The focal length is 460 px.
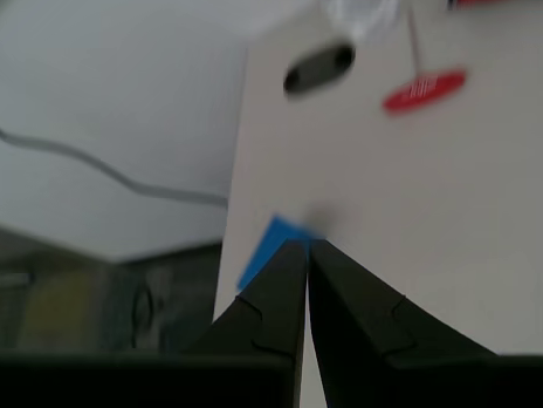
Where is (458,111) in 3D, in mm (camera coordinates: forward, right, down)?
(402, 162, -80)

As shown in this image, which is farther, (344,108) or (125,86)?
(125,86)

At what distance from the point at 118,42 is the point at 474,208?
58.6 cm

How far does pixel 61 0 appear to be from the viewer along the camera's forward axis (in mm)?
622

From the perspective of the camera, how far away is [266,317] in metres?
0.07

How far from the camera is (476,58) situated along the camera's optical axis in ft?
1.34

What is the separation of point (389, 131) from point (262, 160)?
0.15 m

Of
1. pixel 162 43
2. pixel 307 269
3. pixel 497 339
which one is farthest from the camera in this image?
pixel 162 43

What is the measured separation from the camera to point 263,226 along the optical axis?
490 millimetres

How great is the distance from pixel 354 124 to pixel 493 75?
13.2 cm

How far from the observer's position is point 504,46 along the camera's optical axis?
0.40 metres

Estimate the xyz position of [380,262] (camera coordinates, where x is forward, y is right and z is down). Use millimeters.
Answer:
(398, 92, 49)

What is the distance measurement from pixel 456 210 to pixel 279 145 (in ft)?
0.70

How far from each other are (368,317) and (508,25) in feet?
1.39

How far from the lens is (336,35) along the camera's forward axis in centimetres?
53.0

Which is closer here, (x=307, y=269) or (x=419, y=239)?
(x=307, y=269)

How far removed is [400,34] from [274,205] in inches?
8.67

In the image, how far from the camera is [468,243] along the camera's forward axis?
36.0cm

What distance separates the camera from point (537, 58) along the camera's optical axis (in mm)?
376

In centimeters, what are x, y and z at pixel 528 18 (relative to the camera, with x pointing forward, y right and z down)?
(39.1, 21.9, -15.9)

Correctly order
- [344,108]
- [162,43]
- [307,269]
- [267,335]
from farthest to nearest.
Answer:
[162,43] → [344,108] → [307,269] → [267,335]

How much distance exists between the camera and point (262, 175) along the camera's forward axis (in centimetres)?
51.8

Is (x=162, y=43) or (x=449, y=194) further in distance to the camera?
(x=162, y=43)
